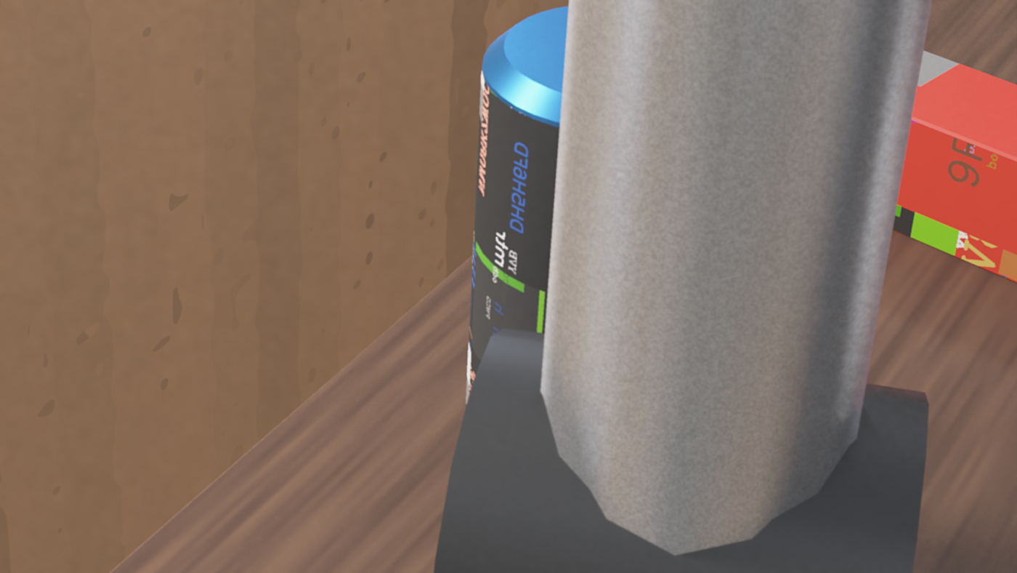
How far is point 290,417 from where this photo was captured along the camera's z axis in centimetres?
52.2

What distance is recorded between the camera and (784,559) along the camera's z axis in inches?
12.02

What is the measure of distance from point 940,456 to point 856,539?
225 mm

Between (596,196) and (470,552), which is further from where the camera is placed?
(470,552)

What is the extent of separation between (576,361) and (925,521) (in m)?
0.221

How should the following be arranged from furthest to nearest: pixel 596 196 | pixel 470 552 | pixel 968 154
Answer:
1. pixel 968 154
2. pixel 470 552
3. pixel 596 196

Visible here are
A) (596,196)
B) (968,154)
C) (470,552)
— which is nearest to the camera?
(596,196)

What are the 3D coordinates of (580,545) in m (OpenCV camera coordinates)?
(0.011, 0.039, 0.309)

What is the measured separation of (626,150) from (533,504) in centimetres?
6.2

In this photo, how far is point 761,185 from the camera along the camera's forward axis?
0.902 feet

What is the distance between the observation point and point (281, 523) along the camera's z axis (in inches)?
19.13

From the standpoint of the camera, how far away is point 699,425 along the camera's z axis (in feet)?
0.968

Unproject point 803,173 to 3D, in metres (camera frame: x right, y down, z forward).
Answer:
(0.039, -0.015, 0.274)

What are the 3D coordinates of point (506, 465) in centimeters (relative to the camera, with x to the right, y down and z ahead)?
(0.0, 2.7, 31.3)

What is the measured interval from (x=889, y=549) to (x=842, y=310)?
3.9 centimetres

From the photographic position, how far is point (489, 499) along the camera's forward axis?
312 millimetres

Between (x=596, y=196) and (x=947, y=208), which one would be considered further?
(x=947, y=208)

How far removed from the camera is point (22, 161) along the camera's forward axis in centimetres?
87.4

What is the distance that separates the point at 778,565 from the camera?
305 millimetres

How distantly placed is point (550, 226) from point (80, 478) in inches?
25.04

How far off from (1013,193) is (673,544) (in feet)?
1.015

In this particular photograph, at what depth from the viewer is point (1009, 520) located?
0.501 metres
